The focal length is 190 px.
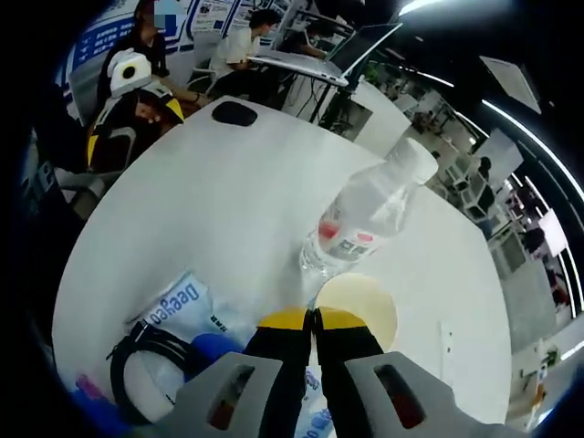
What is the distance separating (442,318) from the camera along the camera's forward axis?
0.269m

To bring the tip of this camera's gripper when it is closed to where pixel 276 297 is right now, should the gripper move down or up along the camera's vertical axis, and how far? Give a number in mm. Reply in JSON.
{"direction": "down", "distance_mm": 26}

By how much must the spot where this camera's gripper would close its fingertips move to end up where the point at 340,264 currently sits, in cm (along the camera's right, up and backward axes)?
(1.7, 1.5, -5.6)

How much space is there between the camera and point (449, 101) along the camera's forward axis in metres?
3.230

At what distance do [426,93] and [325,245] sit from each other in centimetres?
533.8

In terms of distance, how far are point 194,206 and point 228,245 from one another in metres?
0.071

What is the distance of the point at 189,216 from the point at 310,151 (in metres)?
0.277

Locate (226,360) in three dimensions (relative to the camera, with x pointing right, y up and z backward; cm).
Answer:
(-3.2, -5.2, -5.4)

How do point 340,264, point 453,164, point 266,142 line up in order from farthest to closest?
point 453,164 > point 266,142 > point 340,264

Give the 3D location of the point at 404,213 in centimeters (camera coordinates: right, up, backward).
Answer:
(7.2, 0.6, -13.8)

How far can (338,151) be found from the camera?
440mm

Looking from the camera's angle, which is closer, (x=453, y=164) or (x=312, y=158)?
(x=312, y=158)

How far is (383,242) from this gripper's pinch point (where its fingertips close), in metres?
0.066

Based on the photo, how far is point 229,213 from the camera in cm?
22.9

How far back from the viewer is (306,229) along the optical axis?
0.266 m

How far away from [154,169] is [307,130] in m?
0.351

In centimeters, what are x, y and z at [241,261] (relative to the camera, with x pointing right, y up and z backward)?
(-7.8, -4.4, -20.2)

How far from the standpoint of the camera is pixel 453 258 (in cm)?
39.8

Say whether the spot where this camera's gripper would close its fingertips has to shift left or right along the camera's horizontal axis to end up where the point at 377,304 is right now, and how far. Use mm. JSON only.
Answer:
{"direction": "right", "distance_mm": 38}

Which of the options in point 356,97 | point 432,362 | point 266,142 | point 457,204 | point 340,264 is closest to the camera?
point 340,264

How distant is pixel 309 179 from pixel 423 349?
347 mm

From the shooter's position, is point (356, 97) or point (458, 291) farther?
point (356, 97)

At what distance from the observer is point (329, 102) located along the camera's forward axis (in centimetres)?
152.6

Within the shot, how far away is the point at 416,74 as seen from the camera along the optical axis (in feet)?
10.647

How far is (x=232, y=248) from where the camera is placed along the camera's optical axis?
0.676 ft

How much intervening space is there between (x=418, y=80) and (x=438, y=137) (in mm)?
1565

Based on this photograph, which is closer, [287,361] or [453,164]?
[287,361]
